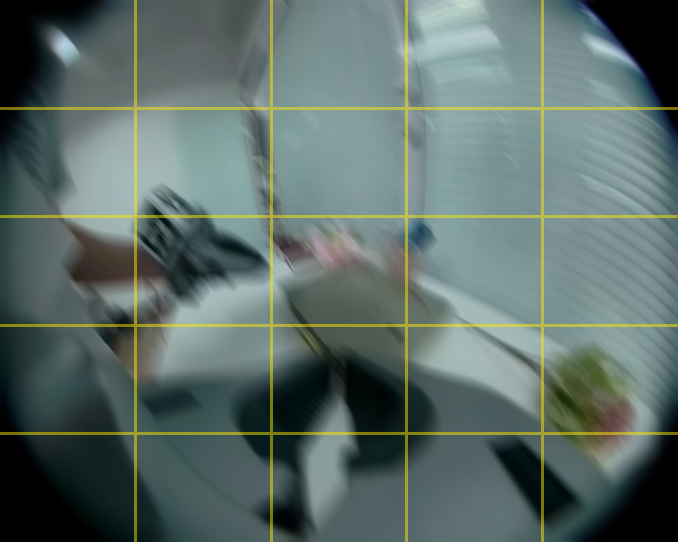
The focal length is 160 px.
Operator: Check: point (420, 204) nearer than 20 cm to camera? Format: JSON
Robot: {"value": false}
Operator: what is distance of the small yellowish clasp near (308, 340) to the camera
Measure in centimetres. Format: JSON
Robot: {"value_cm": 23.4}
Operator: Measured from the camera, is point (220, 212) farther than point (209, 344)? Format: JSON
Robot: {"value": true}
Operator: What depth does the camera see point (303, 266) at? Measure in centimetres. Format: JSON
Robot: {"value_cm": 46.9}
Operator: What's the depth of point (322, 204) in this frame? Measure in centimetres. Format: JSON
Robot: {"value_cm": 69.1}
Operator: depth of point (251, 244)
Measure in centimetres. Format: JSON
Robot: {"value_cm": 196.5}
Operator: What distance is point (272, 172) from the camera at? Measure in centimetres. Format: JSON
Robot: {"value_cm": 105.2}
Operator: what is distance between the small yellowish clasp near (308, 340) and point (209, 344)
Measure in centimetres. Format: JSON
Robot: {"value_cm": 20.0}
